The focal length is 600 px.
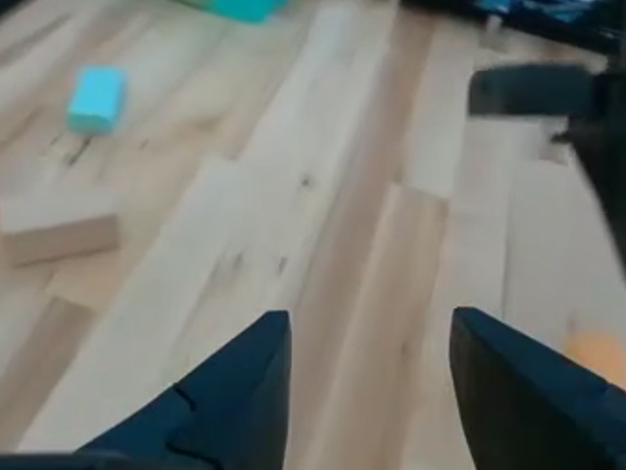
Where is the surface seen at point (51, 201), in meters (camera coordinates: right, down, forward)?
(-0.151, -0.019, 0.347)

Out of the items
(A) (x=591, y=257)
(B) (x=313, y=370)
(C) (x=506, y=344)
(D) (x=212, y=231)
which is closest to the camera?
(C) (x=506, y=344)

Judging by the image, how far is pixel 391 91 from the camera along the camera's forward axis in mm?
524

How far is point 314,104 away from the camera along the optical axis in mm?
495

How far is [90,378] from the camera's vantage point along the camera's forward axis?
1.007 feet

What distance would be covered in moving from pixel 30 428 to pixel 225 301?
11.9 centimetres

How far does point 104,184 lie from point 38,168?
0.047 metres

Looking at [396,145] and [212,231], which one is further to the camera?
[396,145]

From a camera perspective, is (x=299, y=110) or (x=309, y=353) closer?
(x=309, y=353)

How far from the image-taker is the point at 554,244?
425 mm

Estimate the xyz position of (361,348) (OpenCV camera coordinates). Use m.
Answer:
(0.028, 0.065, 0.343)

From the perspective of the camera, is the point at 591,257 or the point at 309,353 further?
the point at 591,257

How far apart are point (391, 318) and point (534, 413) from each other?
0.949ft

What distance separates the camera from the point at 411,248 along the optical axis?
1.321 feet

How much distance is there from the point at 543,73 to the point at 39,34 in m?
0.435

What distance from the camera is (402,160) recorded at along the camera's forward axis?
0.463 meters

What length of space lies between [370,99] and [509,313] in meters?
0.224

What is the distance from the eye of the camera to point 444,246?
40.9 cm

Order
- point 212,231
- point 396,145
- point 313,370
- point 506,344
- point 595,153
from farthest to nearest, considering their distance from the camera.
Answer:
point 396,145 → point 212,231 → point 313,370 → point 595,153 → point 506,344

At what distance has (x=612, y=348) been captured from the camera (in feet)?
1.156

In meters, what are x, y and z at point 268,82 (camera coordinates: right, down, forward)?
(-0.037, -0.128, 0.506)

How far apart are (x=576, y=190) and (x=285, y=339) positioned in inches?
17.05

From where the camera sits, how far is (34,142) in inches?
16.39
